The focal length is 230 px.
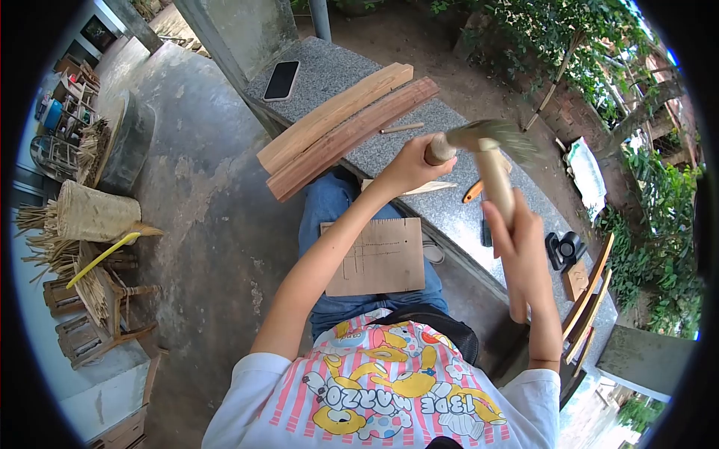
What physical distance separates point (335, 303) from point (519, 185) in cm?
55.5

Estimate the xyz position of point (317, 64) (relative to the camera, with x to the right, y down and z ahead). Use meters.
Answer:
(-0.131, -0.472, 0.527)

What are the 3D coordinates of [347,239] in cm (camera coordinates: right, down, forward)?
(-2.2, 1.7, 32.6)

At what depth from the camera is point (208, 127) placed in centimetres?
113.5

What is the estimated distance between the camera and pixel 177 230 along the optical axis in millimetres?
1062

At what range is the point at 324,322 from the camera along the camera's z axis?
1.656 feet

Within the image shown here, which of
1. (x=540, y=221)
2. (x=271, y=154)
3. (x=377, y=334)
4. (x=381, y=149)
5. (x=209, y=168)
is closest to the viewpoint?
(x=540, y=221)

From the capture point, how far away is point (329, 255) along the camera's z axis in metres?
0.326

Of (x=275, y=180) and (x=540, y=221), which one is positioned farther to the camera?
(x=275, y=180)

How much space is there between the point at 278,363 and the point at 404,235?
0.353m

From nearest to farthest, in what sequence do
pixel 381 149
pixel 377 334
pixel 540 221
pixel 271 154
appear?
pixel 540 221, pixel 377 334, pixel 271 154, pixel 381 149

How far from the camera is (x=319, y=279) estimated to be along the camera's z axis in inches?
12.92

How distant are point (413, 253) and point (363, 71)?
0.500 m

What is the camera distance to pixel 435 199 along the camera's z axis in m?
0.489

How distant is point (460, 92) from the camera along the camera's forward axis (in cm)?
161.7

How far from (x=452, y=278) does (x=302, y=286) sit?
924 mm

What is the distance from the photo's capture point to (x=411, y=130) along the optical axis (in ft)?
1.661

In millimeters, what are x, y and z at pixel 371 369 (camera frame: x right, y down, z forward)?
(10, 169, 238)

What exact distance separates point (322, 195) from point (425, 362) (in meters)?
0.395

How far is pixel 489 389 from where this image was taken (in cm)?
23.3

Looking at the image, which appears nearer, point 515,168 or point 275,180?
point 275,180

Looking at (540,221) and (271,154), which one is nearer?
(540,221)

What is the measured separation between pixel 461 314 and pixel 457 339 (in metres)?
0.842
